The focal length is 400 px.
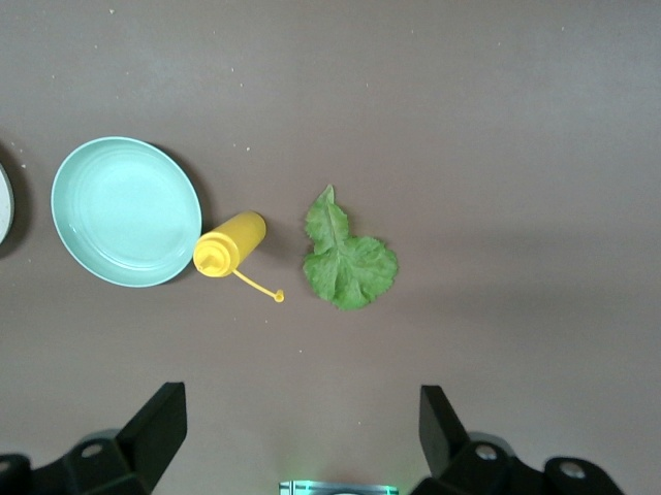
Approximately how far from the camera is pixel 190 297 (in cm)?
57.1

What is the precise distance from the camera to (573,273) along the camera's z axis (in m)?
0.54

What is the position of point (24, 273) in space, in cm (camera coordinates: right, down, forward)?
(-44.7, 3.6, 57.3)

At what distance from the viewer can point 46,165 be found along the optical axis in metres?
0.53

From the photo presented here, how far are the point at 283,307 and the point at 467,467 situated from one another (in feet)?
1.58

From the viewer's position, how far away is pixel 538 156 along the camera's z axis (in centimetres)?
49.6

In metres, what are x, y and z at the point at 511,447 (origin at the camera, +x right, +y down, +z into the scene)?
(0.277, 0.308, 0.615)

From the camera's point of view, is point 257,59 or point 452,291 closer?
point 257,59

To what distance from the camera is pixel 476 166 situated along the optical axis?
50.3 cm

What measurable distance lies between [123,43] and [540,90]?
50.8 cm

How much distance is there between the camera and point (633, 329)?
55.3cm

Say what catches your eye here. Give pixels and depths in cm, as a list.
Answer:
- lettuce [346, 259]: 53.3 cm

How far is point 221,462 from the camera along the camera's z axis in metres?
0.65

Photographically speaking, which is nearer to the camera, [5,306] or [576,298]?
[576,298]

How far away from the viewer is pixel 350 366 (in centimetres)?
59.0

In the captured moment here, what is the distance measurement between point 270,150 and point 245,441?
1.502 feet

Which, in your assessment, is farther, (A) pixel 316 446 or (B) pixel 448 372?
(A) pixel 316 446

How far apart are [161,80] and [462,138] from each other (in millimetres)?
380
